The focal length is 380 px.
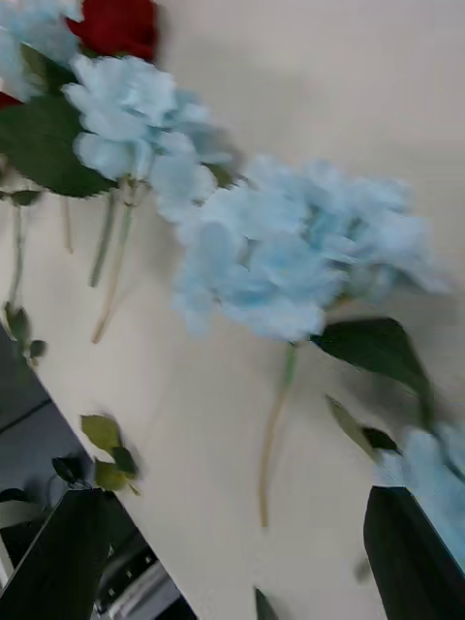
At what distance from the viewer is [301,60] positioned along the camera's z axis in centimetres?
28.1

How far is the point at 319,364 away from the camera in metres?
0.284

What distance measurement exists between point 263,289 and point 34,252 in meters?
0.501

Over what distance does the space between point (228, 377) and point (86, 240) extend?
0.268 meters

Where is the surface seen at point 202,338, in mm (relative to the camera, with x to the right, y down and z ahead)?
(-23, 25, 357)

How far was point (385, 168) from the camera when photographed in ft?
0.813

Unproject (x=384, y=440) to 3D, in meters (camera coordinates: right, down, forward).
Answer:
(0.101, 0.084, 0.246)

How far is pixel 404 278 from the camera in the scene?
9.59 inches

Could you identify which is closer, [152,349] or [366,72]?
[366,72]

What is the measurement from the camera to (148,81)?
276 millimetres

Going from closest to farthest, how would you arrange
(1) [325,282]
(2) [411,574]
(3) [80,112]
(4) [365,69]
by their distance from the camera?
(2) [411,574], (1) [325,282], (4) [365,69], (3) [80,112]

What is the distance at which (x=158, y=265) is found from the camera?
393mm

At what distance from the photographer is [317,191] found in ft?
0.637

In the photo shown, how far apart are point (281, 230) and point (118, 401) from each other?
0.337 metres

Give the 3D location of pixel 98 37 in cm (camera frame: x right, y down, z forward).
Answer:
(-12.2, -25.9, 35.6)

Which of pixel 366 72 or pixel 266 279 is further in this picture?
pixel 366 72

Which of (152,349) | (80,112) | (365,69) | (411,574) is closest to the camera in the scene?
(411,574)

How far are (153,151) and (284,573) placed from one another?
34.9 centimetres

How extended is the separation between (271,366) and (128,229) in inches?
8.95

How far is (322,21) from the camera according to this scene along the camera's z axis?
10.62 inches

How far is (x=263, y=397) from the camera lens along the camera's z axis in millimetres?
317

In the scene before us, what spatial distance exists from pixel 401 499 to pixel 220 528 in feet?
1.015

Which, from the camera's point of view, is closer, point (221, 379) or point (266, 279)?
point (266, 279)
